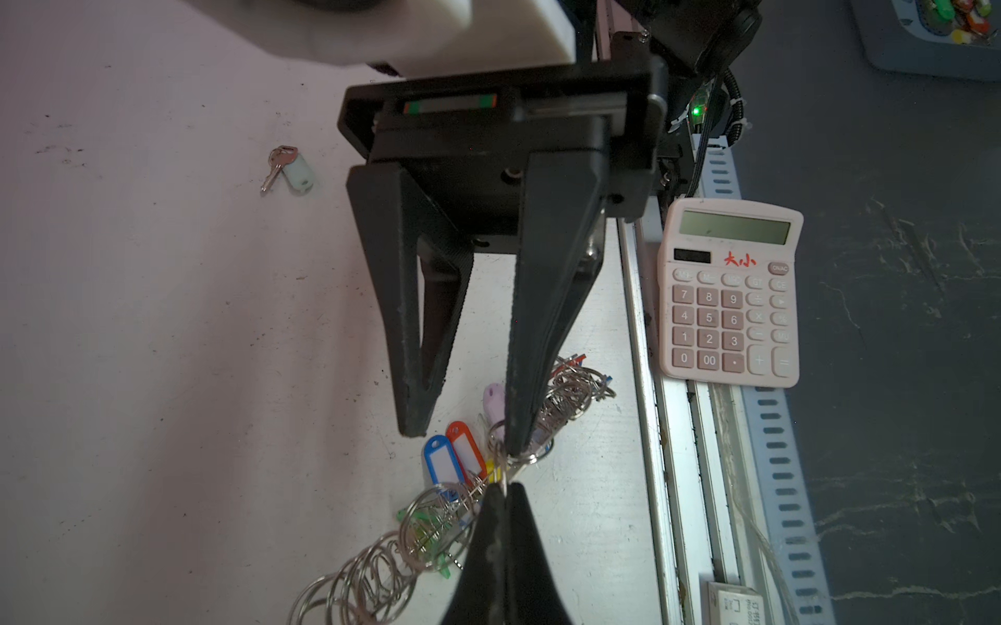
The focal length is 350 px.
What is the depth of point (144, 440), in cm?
27.1
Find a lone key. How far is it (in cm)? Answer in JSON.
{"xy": [293, 169], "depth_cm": 33.8}
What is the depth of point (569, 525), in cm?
27.2
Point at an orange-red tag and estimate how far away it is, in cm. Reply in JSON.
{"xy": [467, 447], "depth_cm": 27.7}
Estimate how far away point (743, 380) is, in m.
0.294
